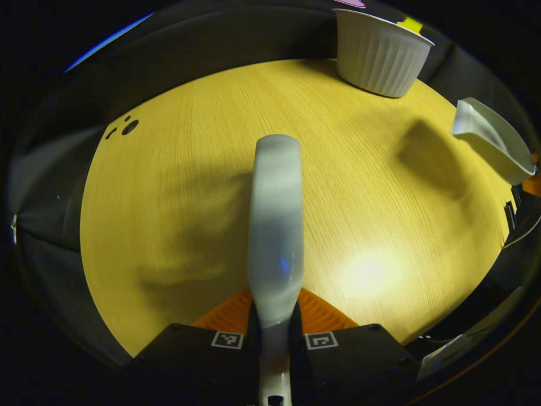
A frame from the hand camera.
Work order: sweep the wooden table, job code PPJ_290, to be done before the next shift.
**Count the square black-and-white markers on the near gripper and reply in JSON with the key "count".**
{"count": 2}

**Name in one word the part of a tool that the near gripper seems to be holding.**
Handle

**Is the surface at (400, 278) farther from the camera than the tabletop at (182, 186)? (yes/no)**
No.

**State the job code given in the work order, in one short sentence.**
The job code is PPJ_290.

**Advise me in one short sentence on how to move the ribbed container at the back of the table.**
Grip it by the rim and keep it upright so that nothing inside falls out.

